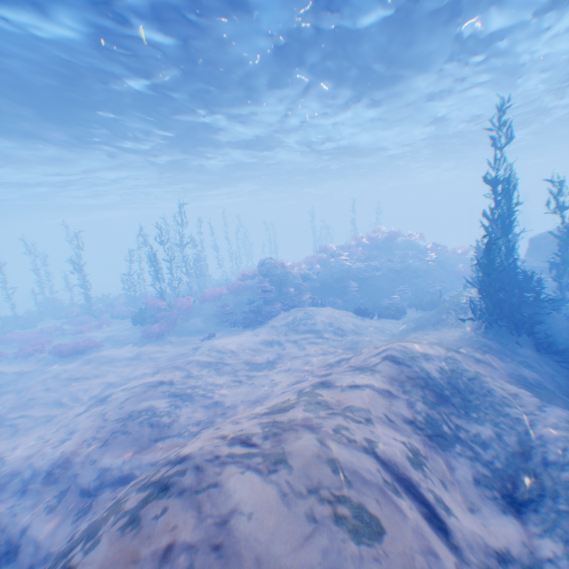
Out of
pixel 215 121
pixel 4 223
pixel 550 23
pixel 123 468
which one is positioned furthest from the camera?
pixel 4 223

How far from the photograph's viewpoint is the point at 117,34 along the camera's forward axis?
32.4 feet

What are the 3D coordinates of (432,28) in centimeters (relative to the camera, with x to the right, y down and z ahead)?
(594, -1029, 1141)

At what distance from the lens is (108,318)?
21531mm

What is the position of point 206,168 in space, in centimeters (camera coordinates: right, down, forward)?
(-817, -1219, 2989)

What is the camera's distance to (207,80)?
1338 cm

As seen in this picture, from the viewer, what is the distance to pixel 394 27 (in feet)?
36.4

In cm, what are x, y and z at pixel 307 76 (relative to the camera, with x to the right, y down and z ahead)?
(112, -1025, 1405)

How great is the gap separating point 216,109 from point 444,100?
15012 millimetres

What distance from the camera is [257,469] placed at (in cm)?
272

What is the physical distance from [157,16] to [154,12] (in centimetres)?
20

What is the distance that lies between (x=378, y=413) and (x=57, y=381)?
44.8 feet

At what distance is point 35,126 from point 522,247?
49098mm

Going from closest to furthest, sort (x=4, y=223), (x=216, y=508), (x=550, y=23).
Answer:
(x=216, y=508) → (x=550, y=23) → (x=4, y=223)

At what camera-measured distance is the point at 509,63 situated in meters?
15.0

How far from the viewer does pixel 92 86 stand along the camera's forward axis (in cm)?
1284

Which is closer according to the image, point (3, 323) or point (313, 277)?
point (313, 277)

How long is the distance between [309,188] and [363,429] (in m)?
53.3

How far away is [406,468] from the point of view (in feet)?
11.6

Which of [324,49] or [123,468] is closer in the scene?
[123,468]

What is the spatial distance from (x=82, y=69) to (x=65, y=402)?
13096 mm

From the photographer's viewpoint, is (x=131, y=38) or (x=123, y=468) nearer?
(x=123, y=468)

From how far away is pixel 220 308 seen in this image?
693 inches
